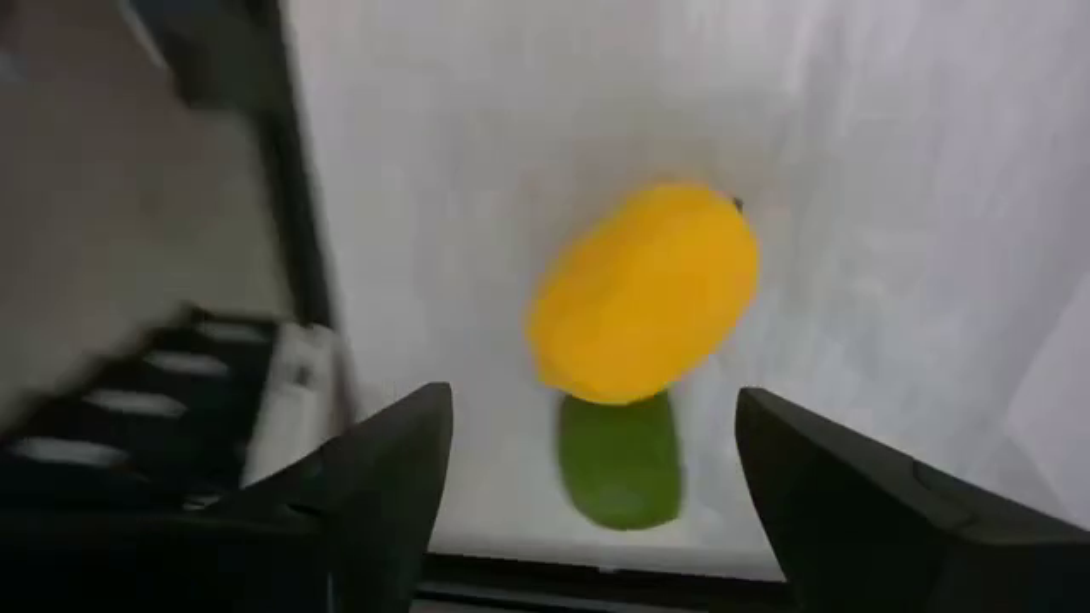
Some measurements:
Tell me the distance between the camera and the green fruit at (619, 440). approximately 6.5 inches
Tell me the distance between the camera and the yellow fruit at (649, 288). approximately 5.3 inches
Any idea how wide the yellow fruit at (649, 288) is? approximately 1.8 inches
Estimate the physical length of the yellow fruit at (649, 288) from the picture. approximately 2.6 inches
